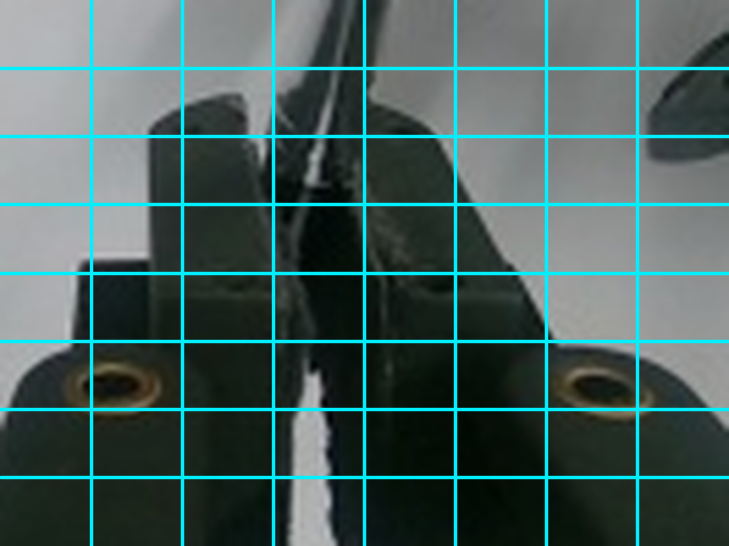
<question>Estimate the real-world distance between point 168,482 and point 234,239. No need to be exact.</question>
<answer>3 cm</answer>
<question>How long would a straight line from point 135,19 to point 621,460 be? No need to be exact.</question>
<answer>22 cm</answer>
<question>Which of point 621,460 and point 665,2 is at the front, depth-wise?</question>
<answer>Point 621,460</answer>
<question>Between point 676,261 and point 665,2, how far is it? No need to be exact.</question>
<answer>9 cm</answer>
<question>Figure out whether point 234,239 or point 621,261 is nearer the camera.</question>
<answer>Point 234,239</answer>
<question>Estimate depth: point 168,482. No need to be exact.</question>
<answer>7 cm</answer>
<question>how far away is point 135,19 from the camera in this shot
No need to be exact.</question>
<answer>27 cm</answer>
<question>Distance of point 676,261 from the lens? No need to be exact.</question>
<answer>30 cm</answer>
